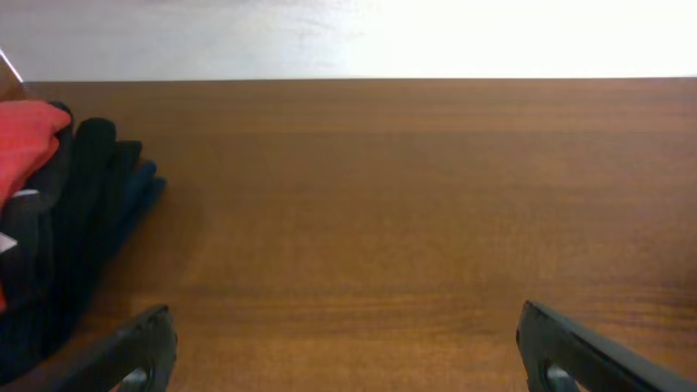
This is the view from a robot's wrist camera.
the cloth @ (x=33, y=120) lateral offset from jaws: 27.5 centimeters left
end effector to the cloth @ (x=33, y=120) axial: 23.0 centimeters
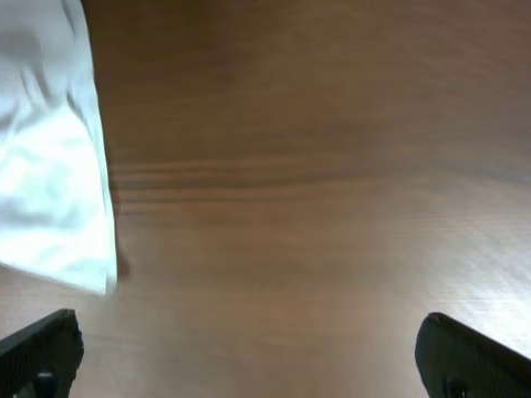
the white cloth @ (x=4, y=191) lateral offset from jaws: 19.6 centimeters left
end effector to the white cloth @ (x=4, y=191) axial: 18.7 centimeters
